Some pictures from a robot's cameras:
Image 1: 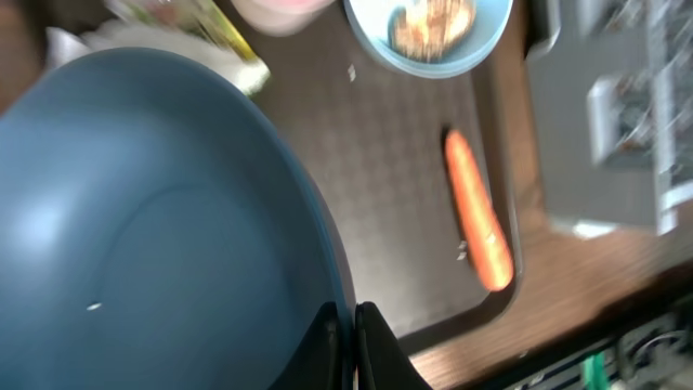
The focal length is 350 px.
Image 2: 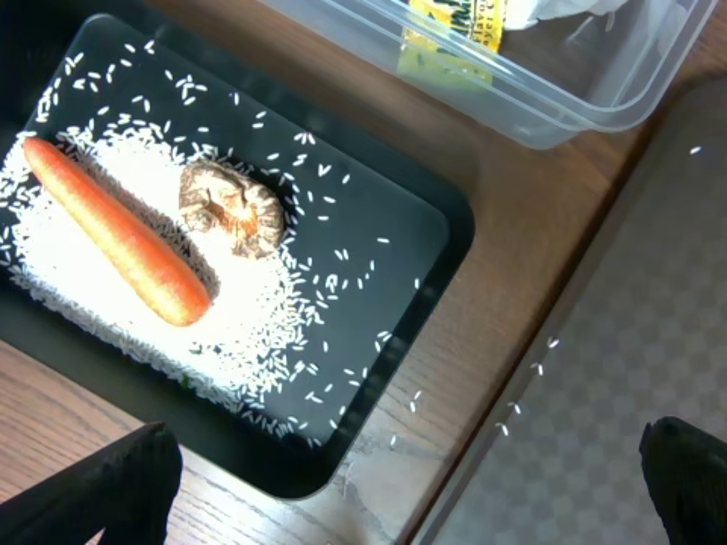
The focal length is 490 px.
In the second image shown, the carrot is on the left.
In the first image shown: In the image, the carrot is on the right.
